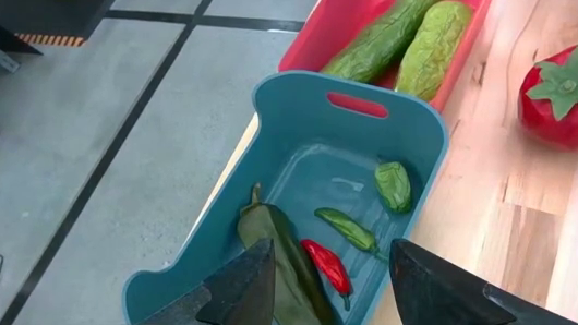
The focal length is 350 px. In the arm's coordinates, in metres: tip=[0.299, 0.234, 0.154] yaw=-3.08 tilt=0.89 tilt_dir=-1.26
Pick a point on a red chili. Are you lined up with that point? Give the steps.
Red chili: at (329, 263)
Going straight down, the gripper lands at: (367, 308)
Offset right in the image ≈ -0.031 m
Offset up in the image ≈ 0.046 m
Image right, in the arm's axes = (cos(yaw), sin(yaw)) = (cos(-3.08), sin(-3.08)) = (-0.998, -0.062)
Image up, in the arm's axes = (-sin(yaw), cos(yaw)) = (0.062, -0.998)
Move = offset right · image right + offset up · image up = -0.031 · (-0.998, -0.062) + 0.046 · (0.062, -0.998) = (0.034, -0.044) m
Goal = tip + move = (0.299, 0.234) + (0.034, -0.044) = (0.333, 0.190) m
Length of the move = √(0.034² + (-0.044)²) = 0.056 m
Lined up (within 0.02 m)? 0.056 ≥ 0.02, so no
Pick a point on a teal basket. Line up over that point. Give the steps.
Teal basket: at (322, 143)
Going straight down, the gripper lands at: (367, 308)
Offset right in the image ≈ -0.032 m
Offset up in the image ≈ 0.150 m
Image right, in the arm's axes = (cos(yaw), sin(yaw)) = (cos(-3.08), sin(-3.08)) = (-0.998, -0.062)
Image up, in the arm's axes = (-sin(yaw), cos(yaw)) = (0.062, -0.998)
Move = offset right · image right + offset up · image up = -0.032 · (-0.998, -0.062) + 0.150 · (0.062, -0.998) = (0.041, -0.148) m
Goal = tip + move = (0.299, 0.234) + (0.041, -0.148) = (0.340, 0.086) m
Length of the move = √(0.041² + (-0.148)²) = 0.154 m
Already lined up (within 0.02 m)? 0.154 ≥ 0.02, so no
